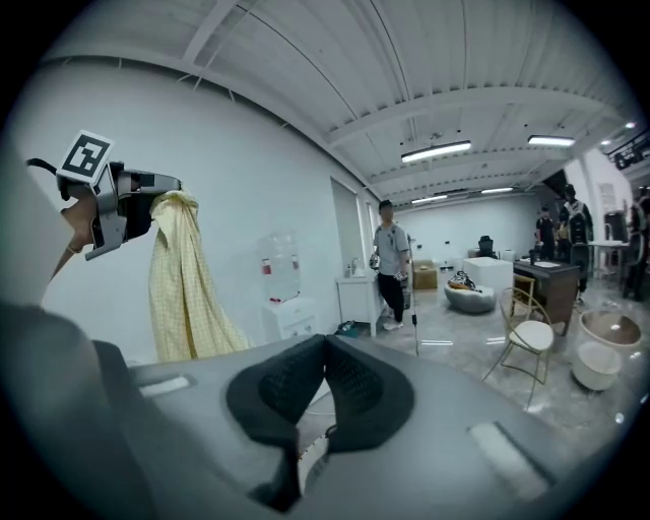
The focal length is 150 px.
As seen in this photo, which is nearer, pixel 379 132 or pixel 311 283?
pixel 311 283

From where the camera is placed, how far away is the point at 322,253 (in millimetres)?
1825

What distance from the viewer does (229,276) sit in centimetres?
92.0

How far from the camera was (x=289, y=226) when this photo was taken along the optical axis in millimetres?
1431

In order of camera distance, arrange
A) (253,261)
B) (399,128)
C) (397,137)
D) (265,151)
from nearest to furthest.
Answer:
(253,261)
(265,151)
(399,128)
(397,137)

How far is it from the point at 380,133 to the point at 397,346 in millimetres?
2860

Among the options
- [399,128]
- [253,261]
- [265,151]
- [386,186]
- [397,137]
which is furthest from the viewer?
[386,186]

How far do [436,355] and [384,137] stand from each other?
2.94 m

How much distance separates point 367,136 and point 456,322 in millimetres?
2929

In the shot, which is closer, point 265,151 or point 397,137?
point 265,151

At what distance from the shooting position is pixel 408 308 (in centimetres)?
239.4

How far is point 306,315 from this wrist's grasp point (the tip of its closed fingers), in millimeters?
916

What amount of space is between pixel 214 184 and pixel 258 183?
38.1cm

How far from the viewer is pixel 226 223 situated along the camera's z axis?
0.93 meters

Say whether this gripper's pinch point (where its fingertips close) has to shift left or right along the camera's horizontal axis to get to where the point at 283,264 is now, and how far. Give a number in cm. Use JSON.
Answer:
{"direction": "left", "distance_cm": 26.3}

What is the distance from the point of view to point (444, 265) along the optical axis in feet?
14.12

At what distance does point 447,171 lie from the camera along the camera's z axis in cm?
278.0

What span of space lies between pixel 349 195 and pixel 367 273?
74.22 inches

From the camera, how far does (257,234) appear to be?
1135 mm

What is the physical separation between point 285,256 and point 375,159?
2.74 meters

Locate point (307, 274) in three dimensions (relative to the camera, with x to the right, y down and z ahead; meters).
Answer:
(-0.198, 0.169, 1.564)

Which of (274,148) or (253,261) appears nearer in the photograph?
(253,261)

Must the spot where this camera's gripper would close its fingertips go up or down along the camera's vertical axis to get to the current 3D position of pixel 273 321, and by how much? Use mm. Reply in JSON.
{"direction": "down", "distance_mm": 345}

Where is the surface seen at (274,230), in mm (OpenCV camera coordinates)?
(-451, -249, 1280)

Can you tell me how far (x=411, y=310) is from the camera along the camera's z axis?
2.29 meters

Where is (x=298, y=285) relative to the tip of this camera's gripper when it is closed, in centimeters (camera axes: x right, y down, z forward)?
(-18.4, 13.3, 90.5)

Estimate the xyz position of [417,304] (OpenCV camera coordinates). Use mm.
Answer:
(1664, 831, 2465)
